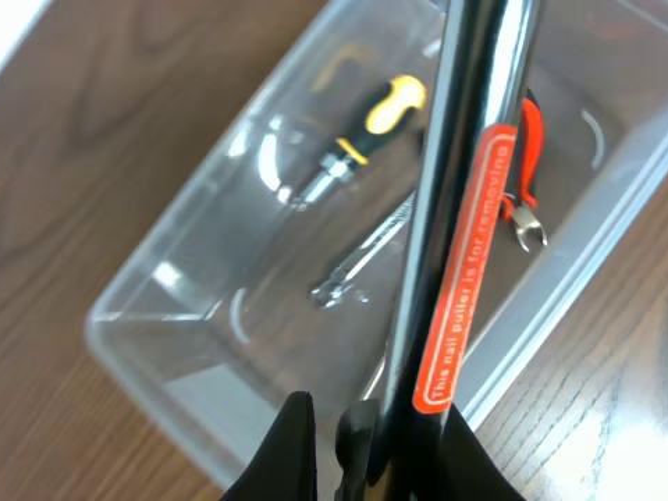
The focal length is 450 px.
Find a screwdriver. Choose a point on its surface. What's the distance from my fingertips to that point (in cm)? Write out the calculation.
Where the fingertips would meet: pixel (382, 411), depth ≈ 9.5 cm
Screwdriver: pixel (391, 105), depth ≈ 30.9 cm
Ahead = object depth - fingertip depth = 30.9 - 9.5 = 21.4 cm
Right of the fingertips ≈ 0.4 cm
Down from the fingertips ≈ -13.4 cm
Distance = sqrt(ahead^2 + right^2 + down^2) = sqrt(21.4^2 + 0.4^2 + (-13.4)^2) = 25.3 cm
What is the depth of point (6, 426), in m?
0.338
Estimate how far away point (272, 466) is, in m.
0.065
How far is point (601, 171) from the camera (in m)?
0.308
